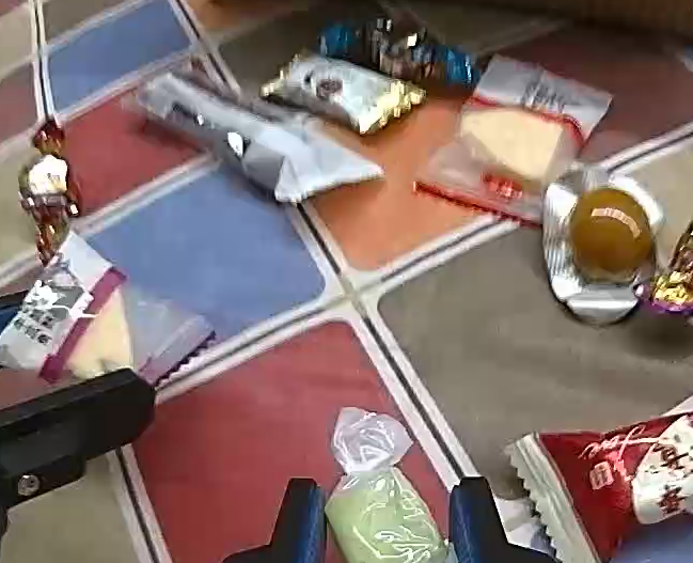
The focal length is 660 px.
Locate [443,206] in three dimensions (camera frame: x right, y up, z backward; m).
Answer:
(0.028, 0.022, -0.191)

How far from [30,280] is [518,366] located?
0.533 ft

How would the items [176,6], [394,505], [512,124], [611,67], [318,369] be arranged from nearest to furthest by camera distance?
[394,505]
[318,369]
[512,124]
[611,67]
[176,6]

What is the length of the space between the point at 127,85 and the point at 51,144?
53 millimetres

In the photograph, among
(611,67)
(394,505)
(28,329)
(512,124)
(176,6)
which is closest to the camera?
(394,505)

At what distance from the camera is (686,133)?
0.190 m

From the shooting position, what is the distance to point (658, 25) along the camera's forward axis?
0.690 feet

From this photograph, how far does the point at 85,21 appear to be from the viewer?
312mm

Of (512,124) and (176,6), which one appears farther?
(176,6)

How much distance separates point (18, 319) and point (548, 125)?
0.515 feet

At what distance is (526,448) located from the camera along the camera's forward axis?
0.136 m

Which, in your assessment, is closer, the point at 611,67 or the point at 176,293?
the point at 176,293

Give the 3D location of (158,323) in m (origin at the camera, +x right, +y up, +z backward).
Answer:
(-0.045, -0.010, -0.154)

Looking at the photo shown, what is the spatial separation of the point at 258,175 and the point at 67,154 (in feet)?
0.320

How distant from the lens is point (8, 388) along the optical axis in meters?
0.186

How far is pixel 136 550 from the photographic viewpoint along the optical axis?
150mm

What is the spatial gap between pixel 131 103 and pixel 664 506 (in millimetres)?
238

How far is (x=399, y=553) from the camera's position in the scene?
10.3 cm

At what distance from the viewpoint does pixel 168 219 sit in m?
0.211

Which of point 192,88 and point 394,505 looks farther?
point 192,88

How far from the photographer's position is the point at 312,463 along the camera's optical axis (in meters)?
0.155

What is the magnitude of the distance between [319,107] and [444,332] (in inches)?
3.86

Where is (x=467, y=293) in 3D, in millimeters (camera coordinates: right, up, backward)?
(32, -3, -173)
